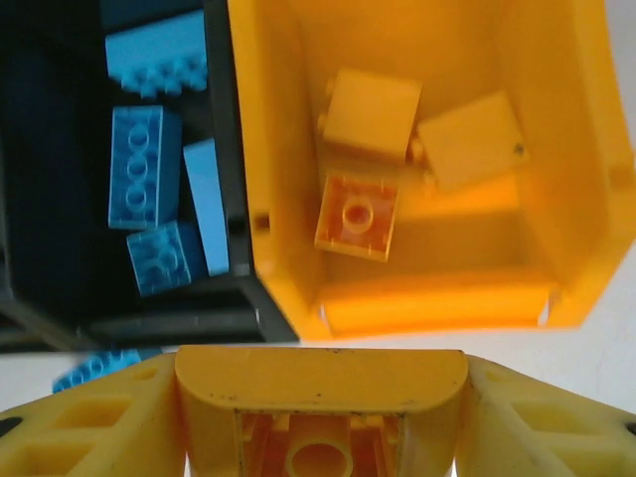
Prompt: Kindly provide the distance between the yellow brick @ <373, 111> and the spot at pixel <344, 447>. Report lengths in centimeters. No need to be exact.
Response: ~14 centimetres.

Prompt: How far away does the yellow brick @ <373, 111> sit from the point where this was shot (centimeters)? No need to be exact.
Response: ~17 centimetres.

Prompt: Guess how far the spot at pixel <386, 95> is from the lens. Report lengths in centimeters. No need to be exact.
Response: ~17 centimetres.

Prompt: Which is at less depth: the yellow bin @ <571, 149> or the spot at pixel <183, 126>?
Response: The yellow bin @ <571, 149>.

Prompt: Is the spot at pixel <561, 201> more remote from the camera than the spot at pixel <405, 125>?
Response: No.

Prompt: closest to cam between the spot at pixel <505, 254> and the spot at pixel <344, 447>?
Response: The spot at pixel <344, 447>.

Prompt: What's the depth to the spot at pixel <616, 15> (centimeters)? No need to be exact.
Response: ~18 centimetres.

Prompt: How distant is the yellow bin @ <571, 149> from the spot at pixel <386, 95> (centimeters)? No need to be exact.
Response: ~8 centimetres.

